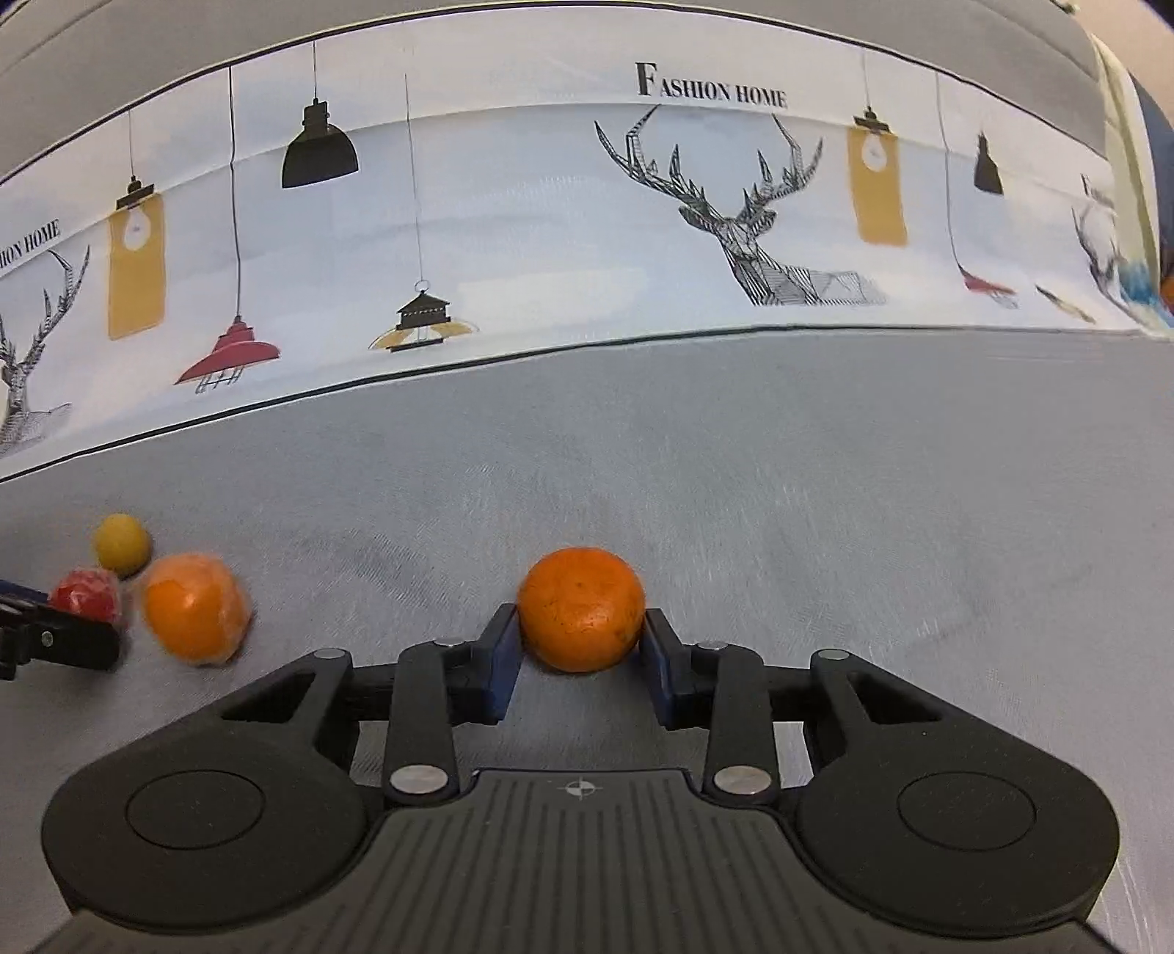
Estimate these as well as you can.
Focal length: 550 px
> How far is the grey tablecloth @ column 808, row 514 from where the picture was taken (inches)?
7.6 in
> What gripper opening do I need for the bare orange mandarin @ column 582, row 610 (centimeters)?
3.1 cm
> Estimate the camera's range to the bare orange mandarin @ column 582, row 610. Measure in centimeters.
12.7 cm
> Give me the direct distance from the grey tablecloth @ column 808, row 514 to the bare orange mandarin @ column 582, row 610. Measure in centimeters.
10.8 cm
